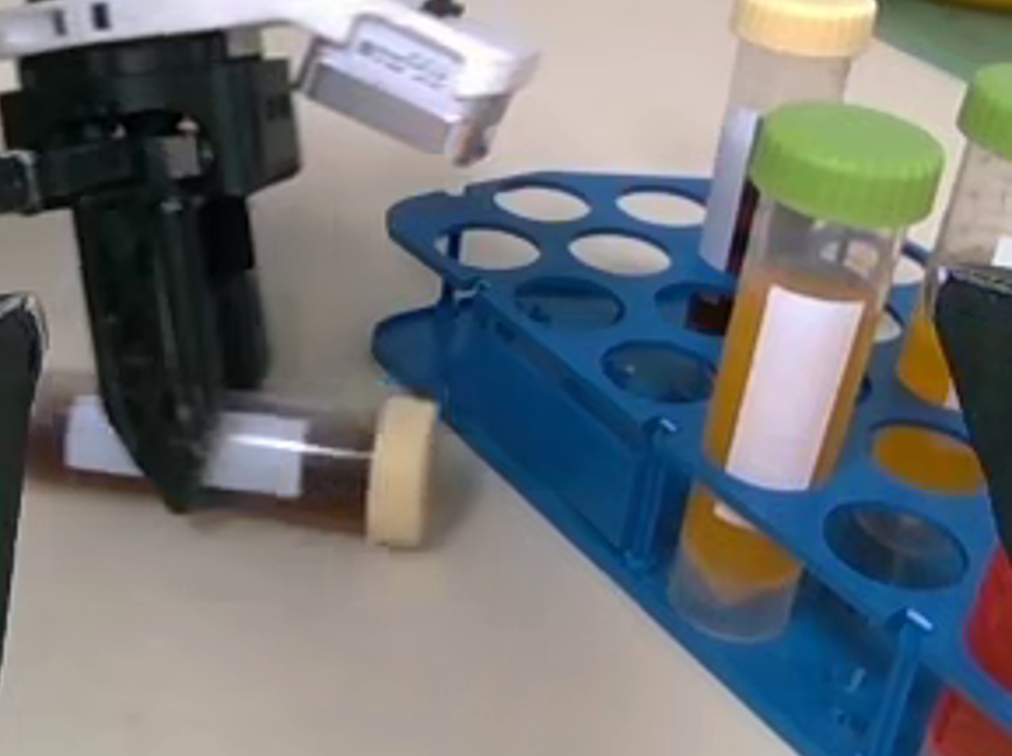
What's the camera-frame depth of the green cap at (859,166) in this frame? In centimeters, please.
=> It's about 26.1 centimeters away.
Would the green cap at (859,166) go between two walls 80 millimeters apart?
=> Yes
